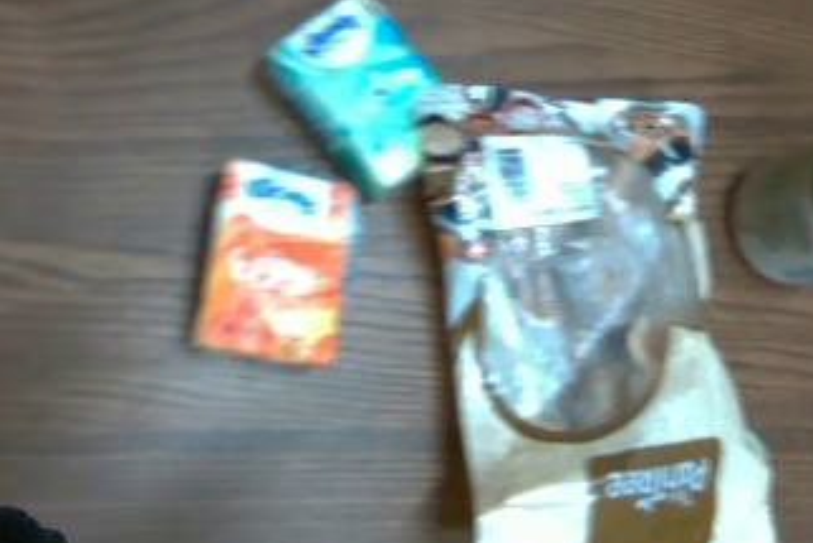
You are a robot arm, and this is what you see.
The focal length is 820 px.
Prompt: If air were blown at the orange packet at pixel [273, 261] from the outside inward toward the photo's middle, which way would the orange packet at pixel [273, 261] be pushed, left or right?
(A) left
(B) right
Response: (B)

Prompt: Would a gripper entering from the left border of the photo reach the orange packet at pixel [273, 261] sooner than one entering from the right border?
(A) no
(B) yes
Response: (B)

